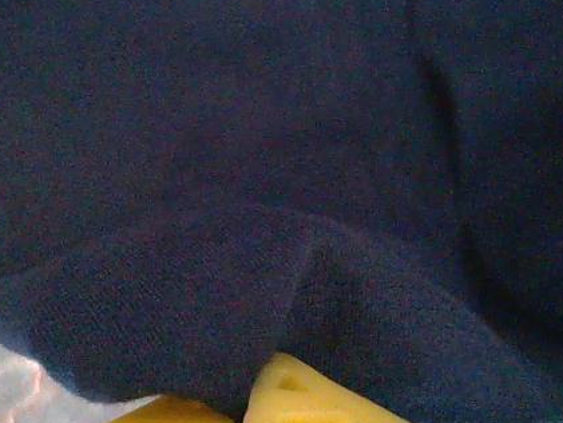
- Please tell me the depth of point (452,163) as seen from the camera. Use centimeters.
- 20.1cm
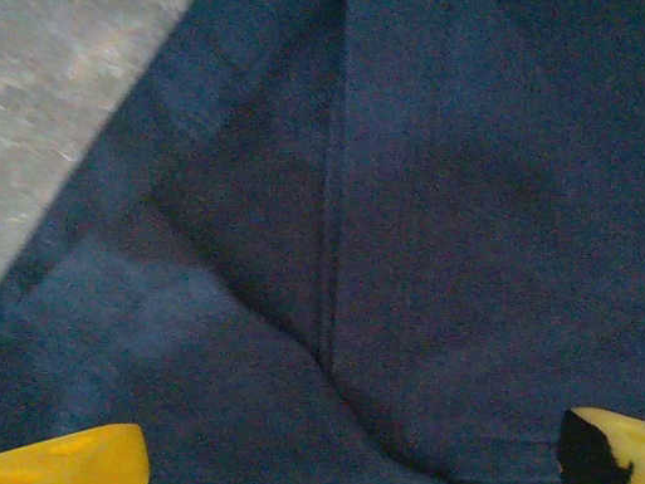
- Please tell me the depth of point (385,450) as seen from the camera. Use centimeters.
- 16.0cm
